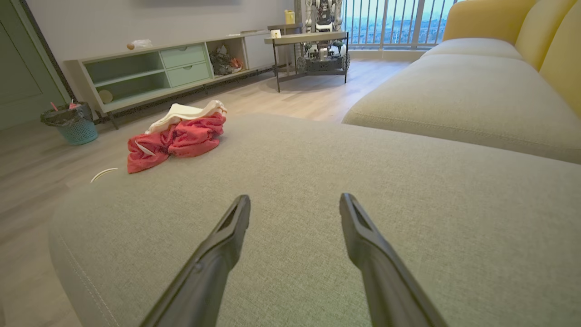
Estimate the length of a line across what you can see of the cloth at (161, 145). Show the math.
Actual size ≈ 16.5 cm
Opposite edges: (128, 154), (222, 129)
Apparent size = √((222 - 128)² + (154 - 129)²) = 97 px
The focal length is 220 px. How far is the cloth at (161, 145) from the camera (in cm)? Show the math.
Distance = focal length · actual size / apparent size = 220 · 16.5 / 97 = 37.4 cm
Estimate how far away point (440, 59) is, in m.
1.074
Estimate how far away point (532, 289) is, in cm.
15.6
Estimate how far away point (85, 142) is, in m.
1.519
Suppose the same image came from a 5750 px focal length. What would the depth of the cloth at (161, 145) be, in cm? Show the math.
Distance = focal length · actual size / apparent size = 5750 · 16.5 / 97 = 978.1 cm
